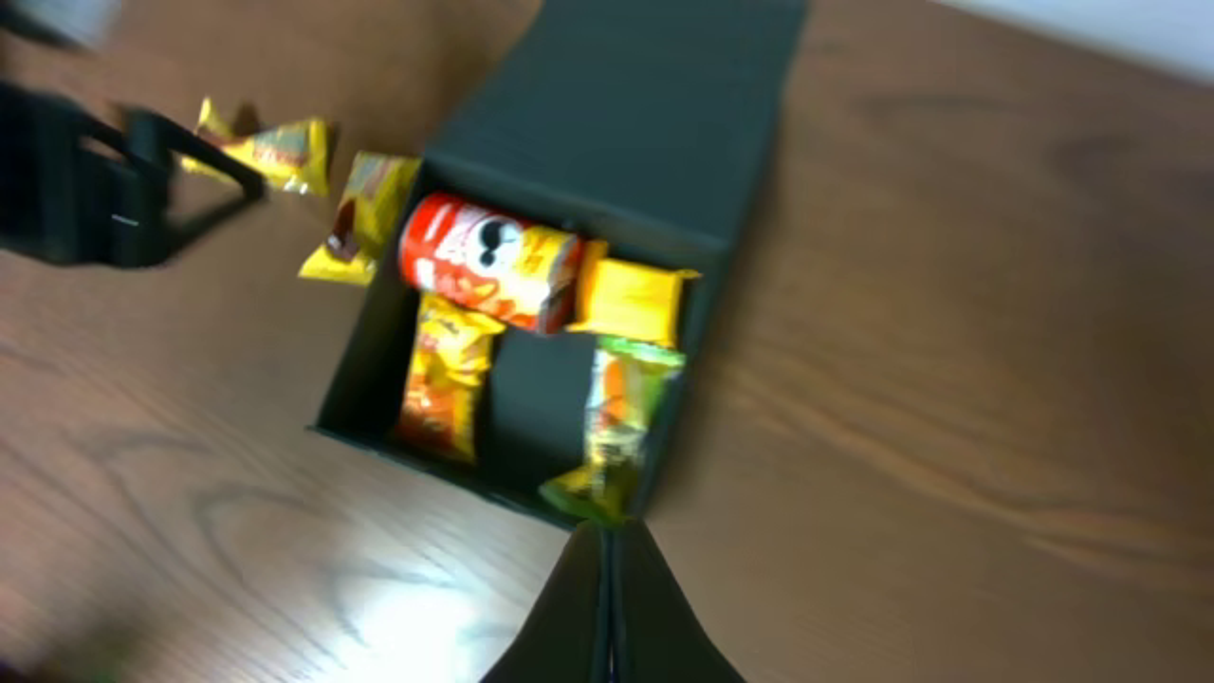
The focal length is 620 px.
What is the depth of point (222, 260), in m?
0.475
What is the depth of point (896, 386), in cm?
41.3
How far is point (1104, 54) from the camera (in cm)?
44.1
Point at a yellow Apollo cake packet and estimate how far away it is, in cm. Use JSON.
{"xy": [344, 258], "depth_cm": 43.1}
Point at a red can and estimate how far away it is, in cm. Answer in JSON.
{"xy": [496, 262], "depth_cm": 37.6}
